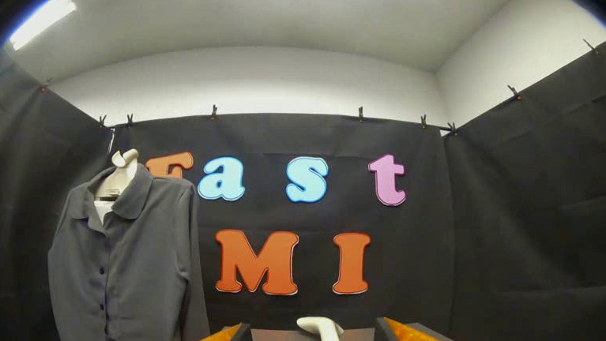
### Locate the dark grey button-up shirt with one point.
x=126, y=273

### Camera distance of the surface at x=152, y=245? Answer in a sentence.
It's about 0.48 meters away.

